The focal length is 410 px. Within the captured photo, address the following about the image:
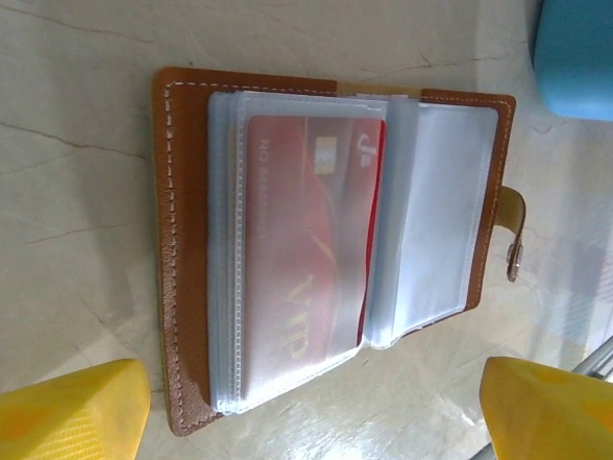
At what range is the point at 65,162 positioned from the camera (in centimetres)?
9.0

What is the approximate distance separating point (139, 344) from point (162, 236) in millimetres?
33

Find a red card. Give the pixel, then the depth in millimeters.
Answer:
(312, 245), 126 millimeters

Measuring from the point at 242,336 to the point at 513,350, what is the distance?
0.838ft

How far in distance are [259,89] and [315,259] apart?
0.175 ft

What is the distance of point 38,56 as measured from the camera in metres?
0.082

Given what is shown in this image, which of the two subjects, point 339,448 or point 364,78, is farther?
point 339,448

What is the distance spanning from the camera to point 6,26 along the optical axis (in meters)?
0.078

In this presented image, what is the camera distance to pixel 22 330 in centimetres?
9.3

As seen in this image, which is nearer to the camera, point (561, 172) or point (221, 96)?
point (221, 96)

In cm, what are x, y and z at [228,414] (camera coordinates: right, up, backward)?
(-2.6, -6.3, -14.0)

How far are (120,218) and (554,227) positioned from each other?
0.289 m

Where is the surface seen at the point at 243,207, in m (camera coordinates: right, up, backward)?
(-0.016, 0.006, -0.107)

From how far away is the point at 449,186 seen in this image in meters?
0.167

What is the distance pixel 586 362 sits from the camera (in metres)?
0.459

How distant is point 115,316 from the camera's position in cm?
10.6

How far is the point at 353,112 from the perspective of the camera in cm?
12.3
